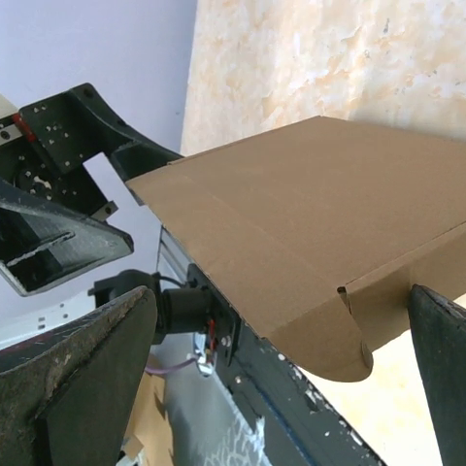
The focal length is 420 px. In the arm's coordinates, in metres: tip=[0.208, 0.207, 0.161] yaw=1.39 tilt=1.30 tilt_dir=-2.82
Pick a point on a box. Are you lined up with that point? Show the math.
Box: at (333, 211)
Where the gripper would land if lowered vertically: (281, 293)
Offset right in the image ~ -0.015 m (measured in the arm's xy plane; from this camera angle, the point appears right of the landing spot)
Offset up in the image ~ 0.036 m
Image right, in the arm's axes = (cos(yaw), sin(yaw)) = (cos(1.39), sin(1.39)) = (0.180, 0.984)
Image up, in the arm's axes = (-sin(yaw), cos(yaw)) = (-0.984, 0.180)
Move = offset right * image right + offset up * image up = -0.015 * (0.180, 0.984) + 0.036 * (-0.984, 0.180) = (-0.038, -0.008) m
Target = tip + move = (0.208, 0.207) + (-0.038, -0.008) = (0.170, 0.199) m
Length of the move = sqrt((-0.038)**2 + (-0.008)**2) = 0.039 m
Lined up (within 0.02 m)? 0.039 >= 0.02, so no
